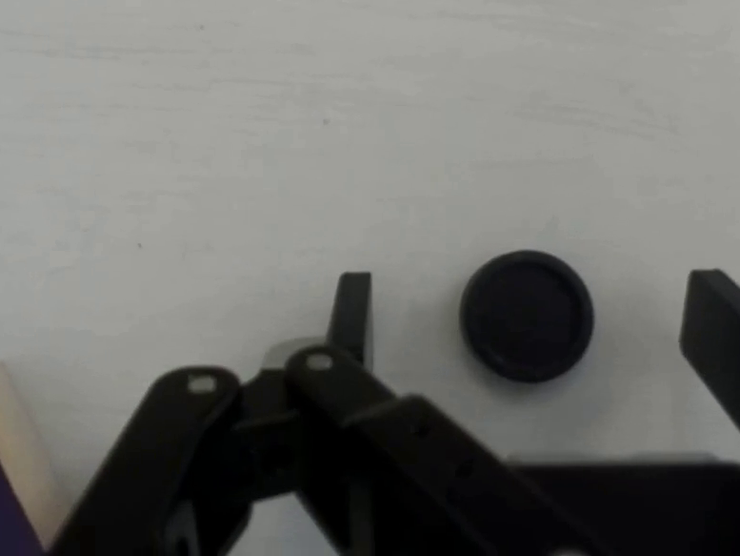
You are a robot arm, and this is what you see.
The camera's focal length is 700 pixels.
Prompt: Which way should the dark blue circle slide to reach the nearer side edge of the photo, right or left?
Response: right

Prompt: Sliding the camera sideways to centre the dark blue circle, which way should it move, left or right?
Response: right

